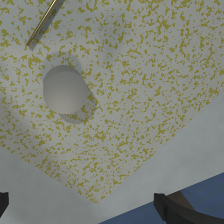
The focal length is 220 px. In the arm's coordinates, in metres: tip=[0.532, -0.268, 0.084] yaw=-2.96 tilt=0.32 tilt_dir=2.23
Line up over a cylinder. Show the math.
Cylinder: pixel (64, 89)
Where the gripper would land: (65, 116)
Offset right in the image ≈ -0.002 m
Offset up in the image ≈ 0.050 m
Image right, in the arm's axes = (cos(yaw), sin(yaw)) = (cos(-2.96), sin(-2.96)) = (-0.984, -0.181)
Image up, in the arm's axes = (-sin(yaw), cos(yaw)) = (0.181, -0.984)
Move = offset right × image right + offset up × image up = -0.002 × (-0.984, -0.181) + 0.050 × (0.181, -0.984) = (0.011, -0.049) m
Target = tip + move = (0.532, -0.268) + (0.011, -0.049) = (0.543, -0.317) m
Length of the move = √(0.011² + (-0.049)²) = 0.050 m
Lined up before moving (within 0.02 m)? 0.050 ≥ 0.02, so no
